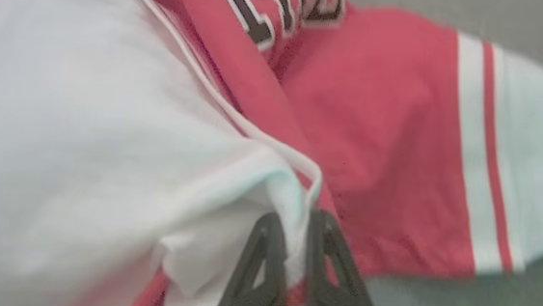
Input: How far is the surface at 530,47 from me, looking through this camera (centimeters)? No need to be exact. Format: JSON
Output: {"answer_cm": 26}
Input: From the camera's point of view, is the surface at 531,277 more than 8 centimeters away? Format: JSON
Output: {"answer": true}
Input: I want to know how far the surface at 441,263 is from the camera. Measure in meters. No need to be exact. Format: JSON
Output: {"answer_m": 0.19}
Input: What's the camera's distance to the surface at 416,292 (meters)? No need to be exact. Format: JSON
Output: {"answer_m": 0.19}
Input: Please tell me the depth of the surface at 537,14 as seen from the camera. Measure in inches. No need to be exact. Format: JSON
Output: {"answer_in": 11}
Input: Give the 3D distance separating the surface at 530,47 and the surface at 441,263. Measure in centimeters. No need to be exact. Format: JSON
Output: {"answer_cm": 14}
